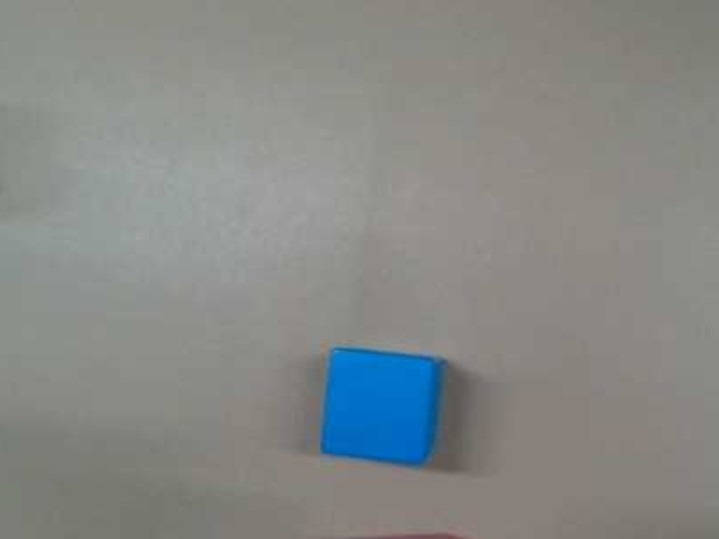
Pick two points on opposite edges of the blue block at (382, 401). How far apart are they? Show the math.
Actual size ≈ 4.9 cm
Opposite edges: (375, 460), (388, 352)
Size in the image = √((388 − 375)² + (460 − 352)²) = 109 px
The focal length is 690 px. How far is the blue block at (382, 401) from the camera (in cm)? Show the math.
Depth = focal length × actual size ÷ size in the image = 690 × 4.9 ÷ 109 = 31.0 cm
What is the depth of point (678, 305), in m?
0.341
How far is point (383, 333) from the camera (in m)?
0.361
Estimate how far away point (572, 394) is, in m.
0.350
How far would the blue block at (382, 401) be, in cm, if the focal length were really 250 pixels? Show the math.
Depth = focal length × actual size ÷ size in the image = 250 × 4.9 ÷ 109 = 11.2 cm
